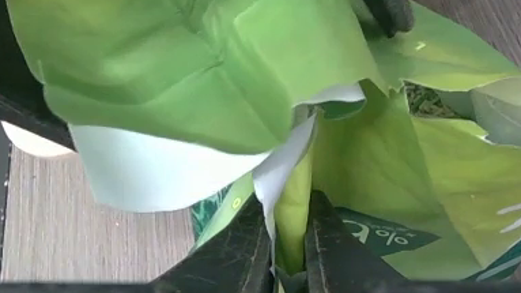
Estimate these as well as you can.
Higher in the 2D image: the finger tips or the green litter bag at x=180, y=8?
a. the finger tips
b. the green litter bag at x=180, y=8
b
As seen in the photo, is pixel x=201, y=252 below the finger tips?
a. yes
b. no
a
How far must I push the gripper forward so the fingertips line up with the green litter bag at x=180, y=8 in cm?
0.7 centimetres.
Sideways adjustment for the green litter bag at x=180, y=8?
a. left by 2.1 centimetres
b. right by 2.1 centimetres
a
